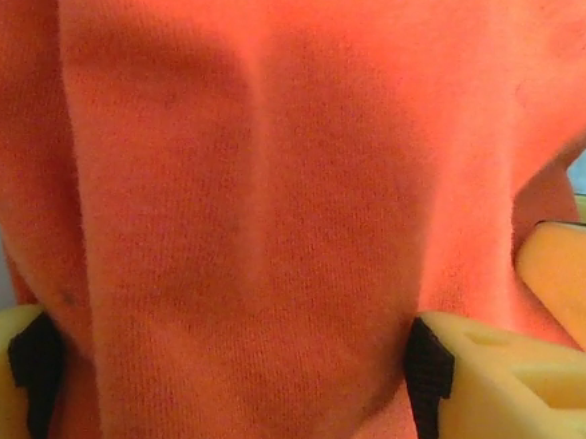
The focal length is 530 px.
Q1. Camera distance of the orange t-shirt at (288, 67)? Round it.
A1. 9 centimeters

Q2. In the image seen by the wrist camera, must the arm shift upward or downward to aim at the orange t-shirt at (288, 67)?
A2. up

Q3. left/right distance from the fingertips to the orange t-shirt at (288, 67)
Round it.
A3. right by 1 centimeter

